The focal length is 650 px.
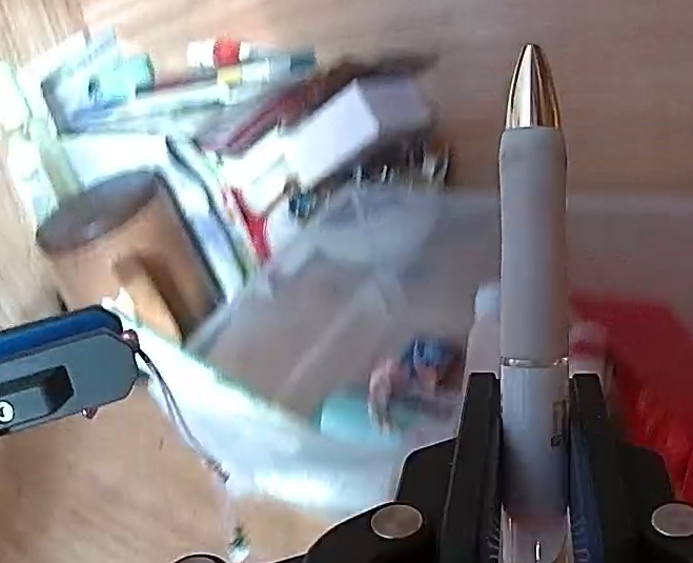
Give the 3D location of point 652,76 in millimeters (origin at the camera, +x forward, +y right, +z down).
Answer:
(332, 173, -119)

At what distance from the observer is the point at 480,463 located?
91 millimetres

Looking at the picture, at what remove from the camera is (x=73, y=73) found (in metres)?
0.499

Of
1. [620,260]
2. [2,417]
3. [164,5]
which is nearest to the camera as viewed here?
[2,417]

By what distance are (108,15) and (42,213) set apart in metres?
0.227

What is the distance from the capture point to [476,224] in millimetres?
320

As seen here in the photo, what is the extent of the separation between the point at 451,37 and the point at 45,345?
1.057 feet

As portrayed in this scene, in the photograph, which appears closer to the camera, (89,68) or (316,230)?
(316,230)

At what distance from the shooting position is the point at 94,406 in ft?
0.529

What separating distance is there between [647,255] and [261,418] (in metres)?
0.183

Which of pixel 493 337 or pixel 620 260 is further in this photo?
pixel 493 337

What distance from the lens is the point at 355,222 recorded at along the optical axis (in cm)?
36.4

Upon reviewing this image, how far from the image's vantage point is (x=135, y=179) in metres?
0.393

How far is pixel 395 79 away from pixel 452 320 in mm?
163

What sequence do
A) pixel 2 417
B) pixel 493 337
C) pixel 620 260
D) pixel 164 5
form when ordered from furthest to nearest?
1. pixel 164 5
2. pixel 493 337
3. pixel 620 260
4. pixel 2 417

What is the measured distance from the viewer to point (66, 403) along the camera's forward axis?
0.156 metres

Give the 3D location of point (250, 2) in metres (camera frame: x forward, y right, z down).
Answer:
(0.458, -0.081, -0.204)

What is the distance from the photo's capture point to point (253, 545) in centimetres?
28.3

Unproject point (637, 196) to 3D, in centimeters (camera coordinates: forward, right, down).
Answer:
(38.0, 18.3, -5.4)

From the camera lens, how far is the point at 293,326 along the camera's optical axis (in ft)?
1.098

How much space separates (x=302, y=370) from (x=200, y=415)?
0.294 ft

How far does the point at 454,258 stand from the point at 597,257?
0.268ft

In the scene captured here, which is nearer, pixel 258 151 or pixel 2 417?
pixel 2 417
